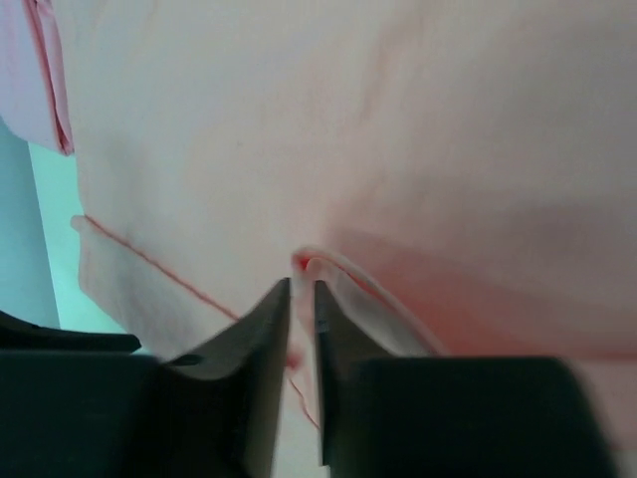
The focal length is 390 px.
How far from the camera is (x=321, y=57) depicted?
0.572ft

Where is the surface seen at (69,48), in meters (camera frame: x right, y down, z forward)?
(-0.257, -0.203, 0.397)

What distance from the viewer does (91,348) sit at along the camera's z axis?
0.323 meters

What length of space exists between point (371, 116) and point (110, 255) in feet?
1.239

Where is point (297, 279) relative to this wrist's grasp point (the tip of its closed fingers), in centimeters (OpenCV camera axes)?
(-0.6, 0.2, 6.5)

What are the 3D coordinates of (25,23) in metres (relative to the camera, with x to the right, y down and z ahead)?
(-0.309, -0.233, 0.407)

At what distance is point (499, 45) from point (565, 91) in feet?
0.085

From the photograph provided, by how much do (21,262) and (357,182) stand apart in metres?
0.761

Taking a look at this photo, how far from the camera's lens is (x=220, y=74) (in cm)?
22.9

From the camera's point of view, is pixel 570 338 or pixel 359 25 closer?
pixel 570 338

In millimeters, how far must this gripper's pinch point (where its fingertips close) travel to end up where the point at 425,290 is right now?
52

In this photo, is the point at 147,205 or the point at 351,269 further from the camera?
the point at 147,205

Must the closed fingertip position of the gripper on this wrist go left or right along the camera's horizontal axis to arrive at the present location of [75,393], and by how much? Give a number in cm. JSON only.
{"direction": "left", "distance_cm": 1.7}

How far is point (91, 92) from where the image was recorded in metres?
0.379

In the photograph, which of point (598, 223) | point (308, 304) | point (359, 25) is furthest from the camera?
point (308, 304)

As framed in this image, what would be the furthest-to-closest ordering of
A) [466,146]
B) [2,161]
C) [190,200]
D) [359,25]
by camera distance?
[2,161], [190,200], [359,25], [466,146]

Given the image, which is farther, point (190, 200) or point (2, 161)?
point (2, 161)

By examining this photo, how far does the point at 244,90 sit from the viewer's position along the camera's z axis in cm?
21.6

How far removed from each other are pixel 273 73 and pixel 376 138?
0.073 metres

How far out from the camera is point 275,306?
0.147 metres

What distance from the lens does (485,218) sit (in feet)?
0.451

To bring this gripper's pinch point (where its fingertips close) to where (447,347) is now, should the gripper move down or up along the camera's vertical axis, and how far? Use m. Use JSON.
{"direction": "down", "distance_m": 0.025}

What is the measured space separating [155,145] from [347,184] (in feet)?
0.641

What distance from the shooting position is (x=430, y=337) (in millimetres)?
159

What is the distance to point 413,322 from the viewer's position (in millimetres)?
163

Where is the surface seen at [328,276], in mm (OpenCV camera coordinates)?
(5, 16, 197)

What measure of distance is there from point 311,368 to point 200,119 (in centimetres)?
17.1
